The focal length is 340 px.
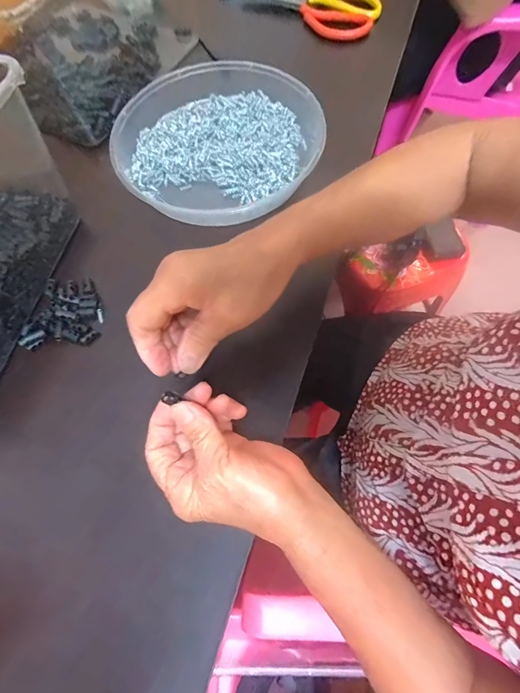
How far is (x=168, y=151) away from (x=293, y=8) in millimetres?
342

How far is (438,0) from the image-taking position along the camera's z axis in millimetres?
715

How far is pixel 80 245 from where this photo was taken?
0.365 metres

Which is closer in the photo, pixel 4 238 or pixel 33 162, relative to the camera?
pixel 4 238

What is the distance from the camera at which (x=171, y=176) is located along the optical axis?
0.400m

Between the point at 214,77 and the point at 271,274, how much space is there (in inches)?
15.34

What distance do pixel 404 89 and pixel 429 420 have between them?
3.294 ft

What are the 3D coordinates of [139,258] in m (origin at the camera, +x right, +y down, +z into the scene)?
(-0.143, -0.104, 0.404)

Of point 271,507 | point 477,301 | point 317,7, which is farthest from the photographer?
point 477,301

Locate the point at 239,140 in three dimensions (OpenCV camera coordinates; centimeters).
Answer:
(-2.5, -24.8, 40.9)

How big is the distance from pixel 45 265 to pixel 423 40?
96.6 centimetres

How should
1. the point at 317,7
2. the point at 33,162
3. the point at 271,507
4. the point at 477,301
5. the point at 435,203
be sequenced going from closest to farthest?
the point at 271,507, the point at 435,203, the point at 33,162, the point at 317,7, the point at 477,301

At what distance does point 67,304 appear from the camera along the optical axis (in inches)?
13.32

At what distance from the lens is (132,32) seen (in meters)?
0.515

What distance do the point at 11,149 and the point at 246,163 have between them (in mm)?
270

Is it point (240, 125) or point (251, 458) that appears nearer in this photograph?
point (251, 458)

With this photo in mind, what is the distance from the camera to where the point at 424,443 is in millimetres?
299

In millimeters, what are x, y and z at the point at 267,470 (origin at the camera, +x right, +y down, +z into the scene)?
(5, 80, 219)

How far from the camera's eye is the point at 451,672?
0.229m

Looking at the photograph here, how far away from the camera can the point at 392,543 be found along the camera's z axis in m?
0.334

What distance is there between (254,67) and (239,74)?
24mm

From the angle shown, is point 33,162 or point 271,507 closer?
point 271,507

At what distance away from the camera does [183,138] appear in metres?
0.419
